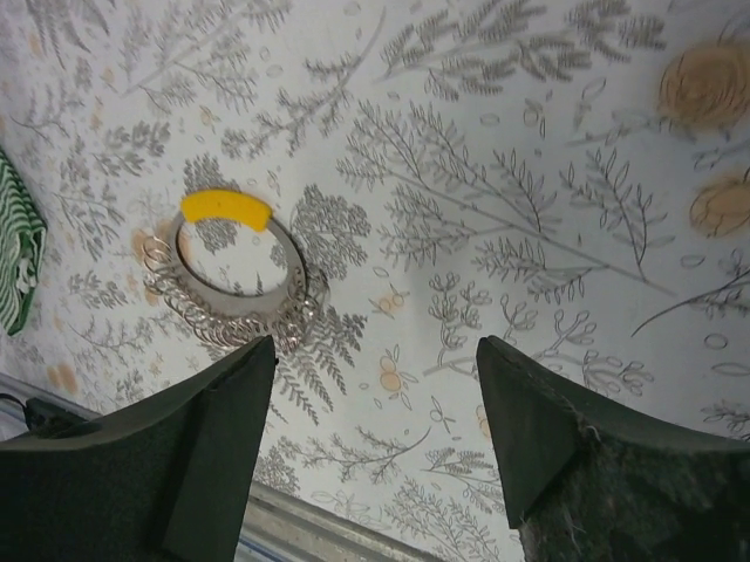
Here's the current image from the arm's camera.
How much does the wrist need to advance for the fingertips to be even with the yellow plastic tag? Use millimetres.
143 mm
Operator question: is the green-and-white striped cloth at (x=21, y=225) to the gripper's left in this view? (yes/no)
yes
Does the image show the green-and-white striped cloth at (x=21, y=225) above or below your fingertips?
above
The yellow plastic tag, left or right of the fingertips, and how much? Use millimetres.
left by 105 mm
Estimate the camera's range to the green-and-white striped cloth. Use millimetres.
416 mm
